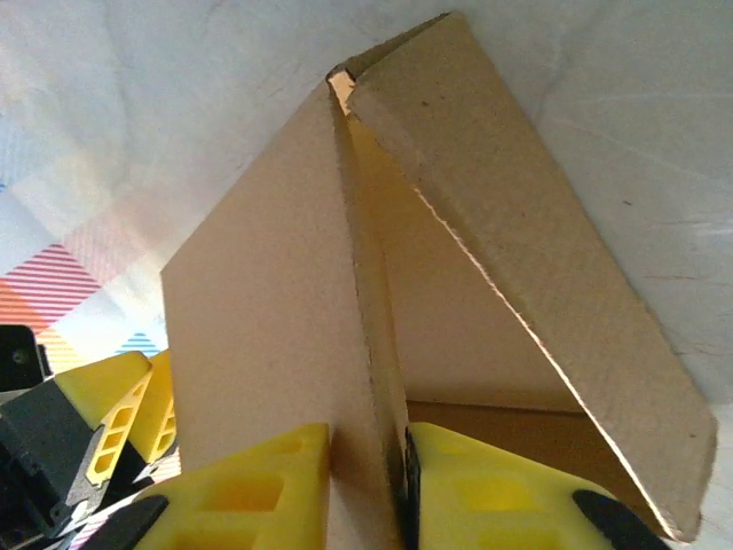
Could you estimate how far the point at <423, 362> is from the camera? Around 201 mm
How long would a straight line from the point at <693, 86> to the point at <686, 154> be? Around 14 mm
closer to camera: the point at <497, 41> or the point at <203, 167>? The point at <497, 41>
Tell me how far into the scene the point at <593, 402> sits, measured from the camera. Around 103 mm
Is the point at <686, 154> less than 39 mm out from the lens? Nope
How far is the point at <593, 402> to the point at <423, 362>? Around 102 mm
Depth of the point at <693, 86> from the viewer? Around 86 mm
